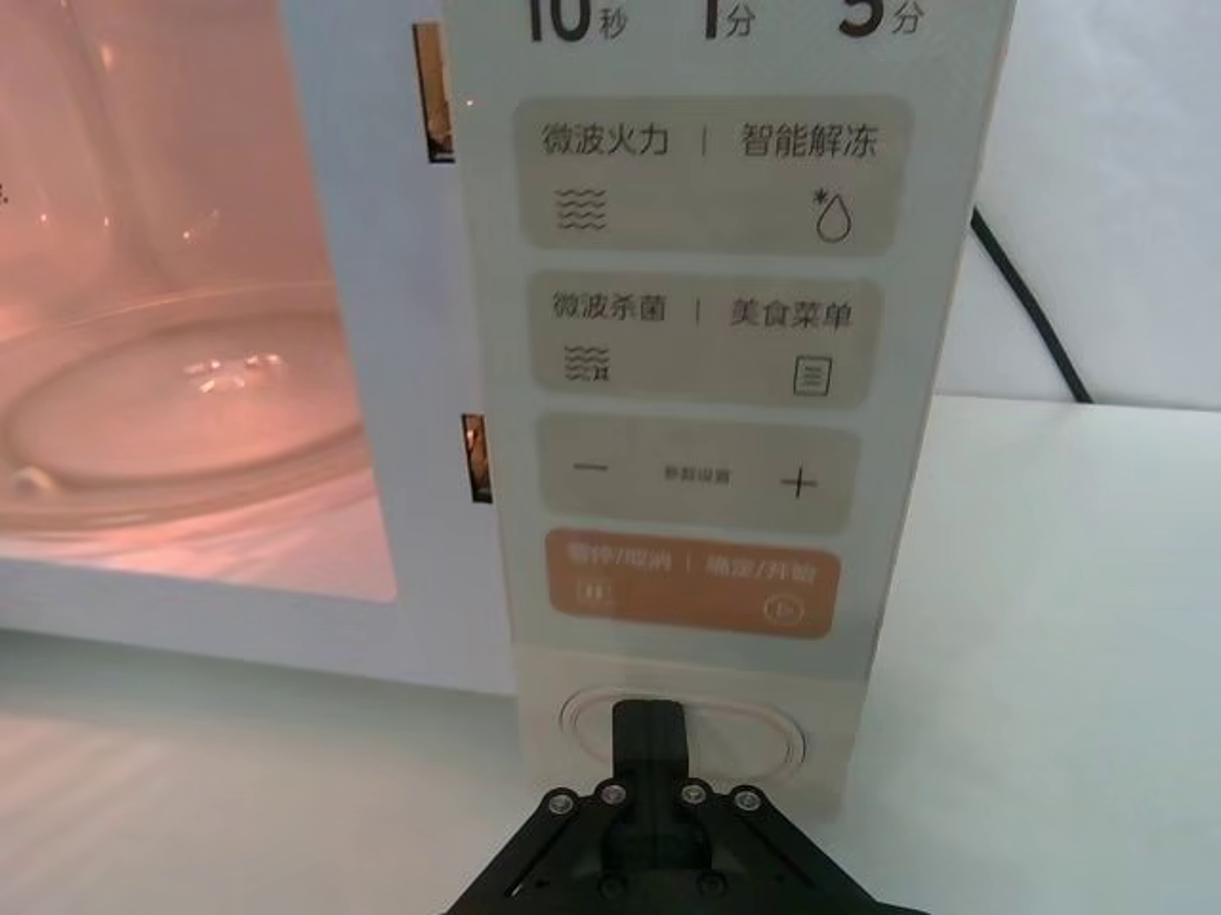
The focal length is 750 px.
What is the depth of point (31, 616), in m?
0.252
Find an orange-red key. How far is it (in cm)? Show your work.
Pixel: (691, 586)
Edges: (547, 572), (836, 595)
Size in the image = sqrt((836 - 547)**2 + (595 - 572)**2) = 290 px
Actual size ~ 6.0 cm
Depth = focal length * actual size / size in the image = 750 * 6.0 / 290 = 15.5 cm
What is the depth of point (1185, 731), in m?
0.234
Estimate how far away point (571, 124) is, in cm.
11.6
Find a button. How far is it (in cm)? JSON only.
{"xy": [741, 740], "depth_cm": 17.9}
